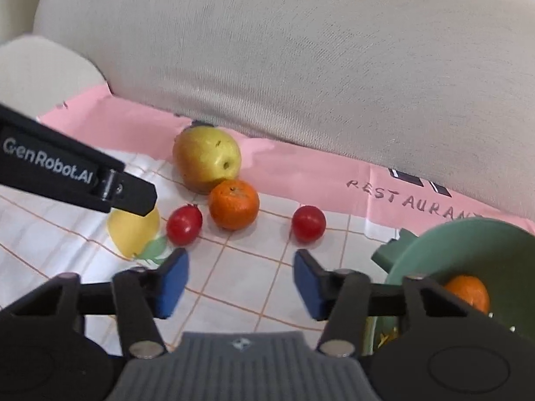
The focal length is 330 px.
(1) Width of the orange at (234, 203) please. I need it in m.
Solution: 0.04 m
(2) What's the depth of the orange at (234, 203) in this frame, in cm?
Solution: 27 cm
